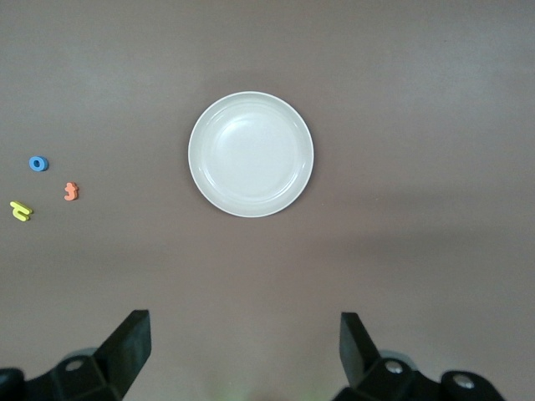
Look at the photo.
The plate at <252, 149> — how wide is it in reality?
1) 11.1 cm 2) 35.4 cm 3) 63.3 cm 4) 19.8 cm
4) 19.8 cm
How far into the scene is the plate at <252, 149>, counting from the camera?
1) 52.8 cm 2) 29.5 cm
1) 52.8 cm
